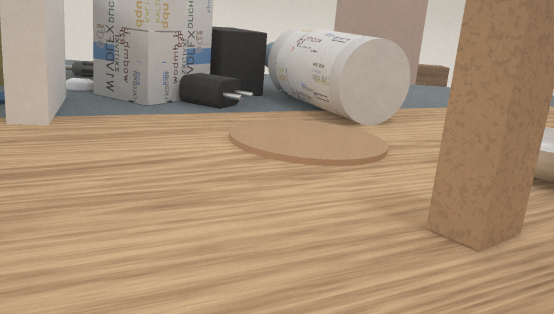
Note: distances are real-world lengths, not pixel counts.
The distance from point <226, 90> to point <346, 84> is 4.1 inches.
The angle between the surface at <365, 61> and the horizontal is 90 deg.
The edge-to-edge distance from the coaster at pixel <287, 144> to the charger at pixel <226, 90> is 2.0 inches.
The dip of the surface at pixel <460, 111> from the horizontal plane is 90 deg.
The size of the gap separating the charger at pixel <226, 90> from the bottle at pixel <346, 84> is 1.6 inches.
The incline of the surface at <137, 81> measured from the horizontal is 90 deg.
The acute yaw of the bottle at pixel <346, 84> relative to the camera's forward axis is 28 deg.
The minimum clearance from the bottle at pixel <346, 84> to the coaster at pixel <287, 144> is 0.8 inches.
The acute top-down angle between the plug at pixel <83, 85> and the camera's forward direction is 86 deg.
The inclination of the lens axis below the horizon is 16 deg.
